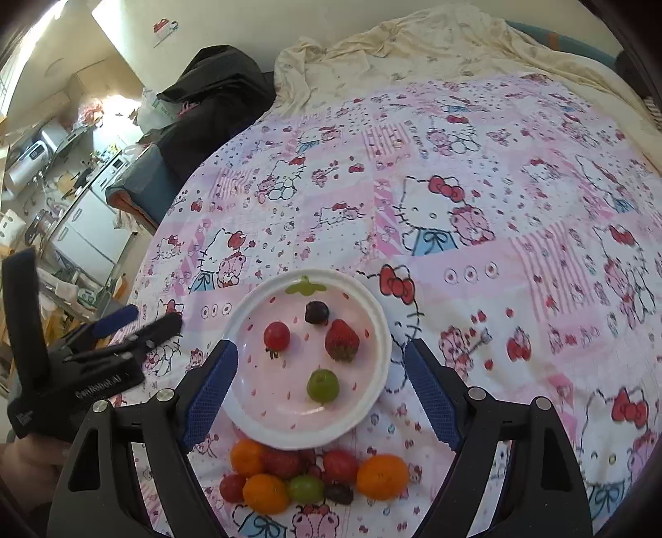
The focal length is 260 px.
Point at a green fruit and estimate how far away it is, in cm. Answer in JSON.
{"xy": [322, 387], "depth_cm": 22.0}
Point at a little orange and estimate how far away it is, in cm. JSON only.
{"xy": [247, 452], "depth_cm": 19.5}
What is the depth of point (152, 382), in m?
0.289
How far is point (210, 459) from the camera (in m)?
0.220
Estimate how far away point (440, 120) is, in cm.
37.9
